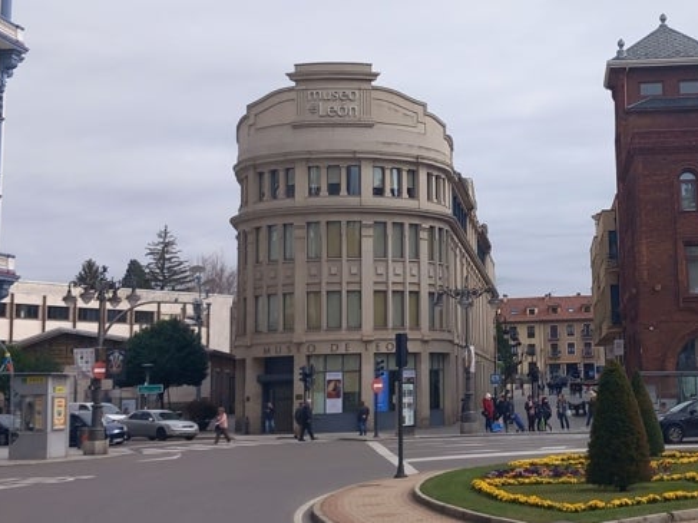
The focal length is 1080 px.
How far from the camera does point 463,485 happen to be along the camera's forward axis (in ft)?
67.3

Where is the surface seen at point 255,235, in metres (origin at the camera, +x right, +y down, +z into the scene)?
(-5.07, -1.40, 58.61)

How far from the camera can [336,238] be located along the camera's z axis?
5670 cm

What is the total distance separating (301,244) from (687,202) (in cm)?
2013

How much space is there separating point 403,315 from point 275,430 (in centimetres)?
906

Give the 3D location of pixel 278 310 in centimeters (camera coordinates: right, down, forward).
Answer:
(-372, 258, 5703)

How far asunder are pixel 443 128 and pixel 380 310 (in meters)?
11.9

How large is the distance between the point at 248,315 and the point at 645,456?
42246mm

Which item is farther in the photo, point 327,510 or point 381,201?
point 381,201

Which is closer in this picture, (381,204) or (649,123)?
(381,204)

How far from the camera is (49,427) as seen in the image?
3543cm

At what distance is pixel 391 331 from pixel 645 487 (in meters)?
38.5

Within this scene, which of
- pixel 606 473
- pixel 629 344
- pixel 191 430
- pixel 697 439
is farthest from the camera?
pixel 629 344

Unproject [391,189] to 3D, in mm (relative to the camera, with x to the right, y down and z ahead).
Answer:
(2284, -3814, 57548)

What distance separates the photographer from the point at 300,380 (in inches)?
2187

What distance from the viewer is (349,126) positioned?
56626mm

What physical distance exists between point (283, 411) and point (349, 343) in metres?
5.33

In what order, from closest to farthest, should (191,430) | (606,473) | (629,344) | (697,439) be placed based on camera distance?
(606,473)
(697,439)
(191,430)
(629,344)

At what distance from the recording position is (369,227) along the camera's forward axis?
186ft

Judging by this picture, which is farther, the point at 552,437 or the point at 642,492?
the point at 552,437

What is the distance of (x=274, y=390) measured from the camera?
57.6 m

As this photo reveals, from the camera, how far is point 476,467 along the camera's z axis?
2442cm

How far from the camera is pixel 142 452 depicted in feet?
128
